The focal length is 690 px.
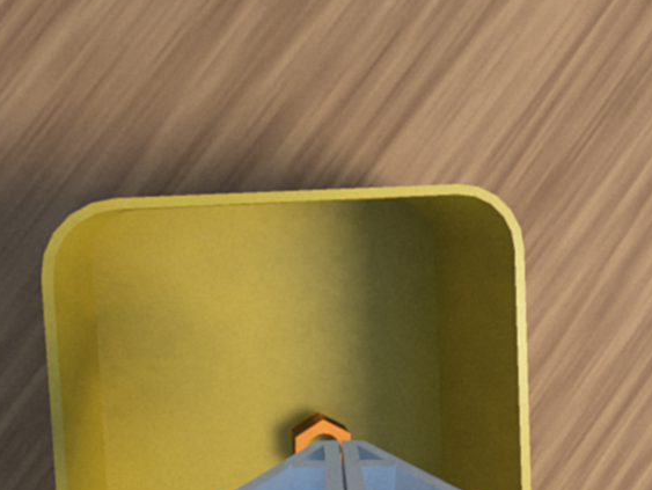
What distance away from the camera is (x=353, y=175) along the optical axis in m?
0.21

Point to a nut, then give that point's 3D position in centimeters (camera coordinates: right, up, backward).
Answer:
(315, 429), at (-0.3, -5.3, -19.9)

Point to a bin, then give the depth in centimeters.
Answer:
(283, 342), 20.5 centimeters

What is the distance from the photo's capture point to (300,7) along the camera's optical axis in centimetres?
20.4

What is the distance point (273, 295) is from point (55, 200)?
6.8 cm

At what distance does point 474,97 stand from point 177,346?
11.8 cm

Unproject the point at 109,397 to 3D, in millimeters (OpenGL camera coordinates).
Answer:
(-62, -44, -196)

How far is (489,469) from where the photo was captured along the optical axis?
0.18 meters

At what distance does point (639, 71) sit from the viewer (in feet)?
0.74

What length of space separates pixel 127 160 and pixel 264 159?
0.129ft

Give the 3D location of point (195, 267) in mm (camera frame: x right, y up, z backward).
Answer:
(-38, -6, -199)

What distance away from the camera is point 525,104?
0.22m

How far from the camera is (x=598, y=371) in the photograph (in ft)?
0.75

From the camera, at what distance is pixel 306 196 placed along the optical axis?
0.15 m

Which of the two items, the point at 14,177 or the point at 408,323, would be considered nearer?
the point at 14,177

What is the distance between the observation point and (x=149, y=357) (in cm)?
19.8

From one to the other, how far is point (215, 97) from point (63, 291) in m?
0.08
